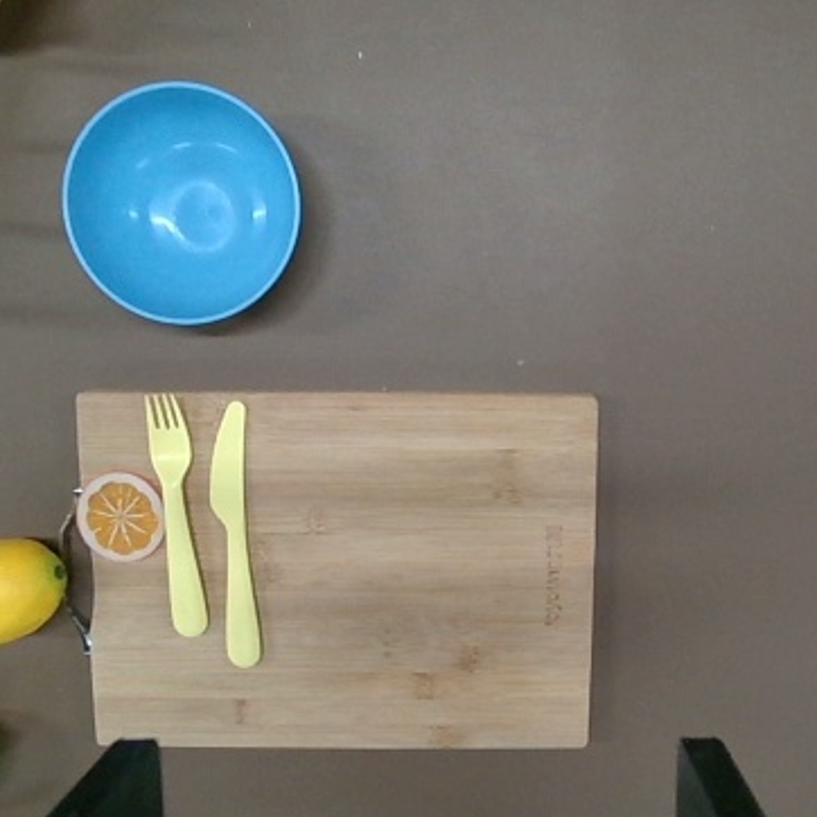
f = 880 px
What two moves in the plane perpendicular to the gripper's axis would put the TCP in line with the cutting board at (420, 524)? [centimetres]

left: 2.6, down: 3.5

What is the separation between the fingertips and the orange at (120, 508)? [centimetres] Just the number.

44.8

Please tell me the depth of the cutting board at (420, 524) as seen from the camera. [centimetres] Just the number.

56.3

